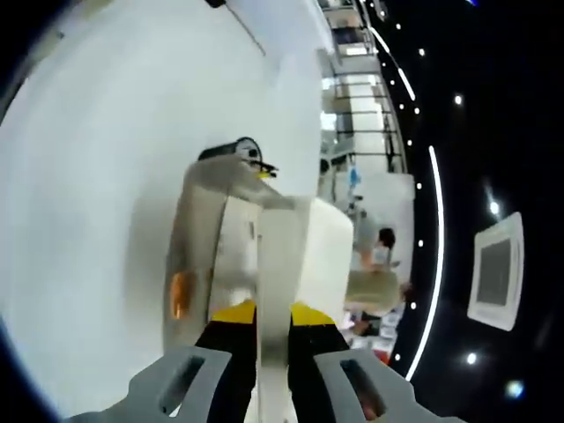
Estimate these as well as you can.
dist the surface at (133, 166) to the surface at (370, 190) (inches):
195
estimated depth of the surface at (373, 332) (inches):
77
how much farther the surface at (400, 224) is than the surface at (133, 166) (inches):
149
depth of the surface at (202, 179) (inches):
6
